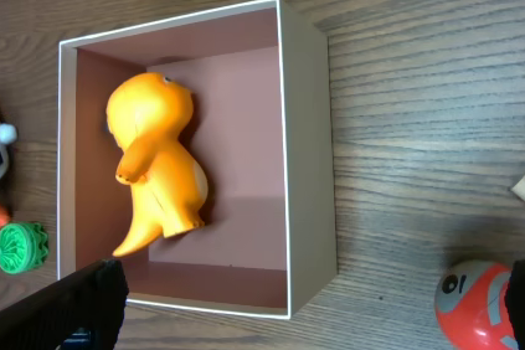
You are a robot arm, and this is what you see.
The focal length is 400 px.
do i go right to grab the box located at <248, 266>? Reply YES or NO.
NO
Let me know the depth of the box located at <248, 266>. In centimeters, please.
34.0 centimeters
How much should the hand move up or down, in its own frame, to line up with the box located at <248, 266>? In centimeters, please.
down 17.1 centimeters
